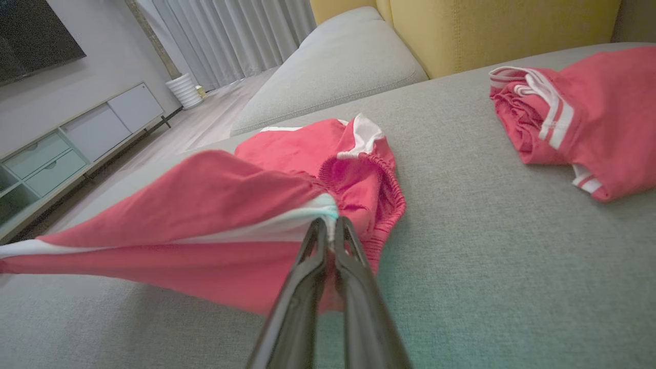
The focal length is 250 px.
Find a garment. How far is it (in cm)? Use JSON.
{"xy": [199, 237], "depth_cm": 13.7}
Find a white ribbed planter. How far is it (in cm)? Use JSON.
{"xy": [181, 86], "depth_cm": 310.4}
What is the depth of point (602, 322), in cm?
12.0
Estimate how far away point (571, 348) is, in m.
0.119
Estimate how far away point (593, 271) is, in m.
0.135
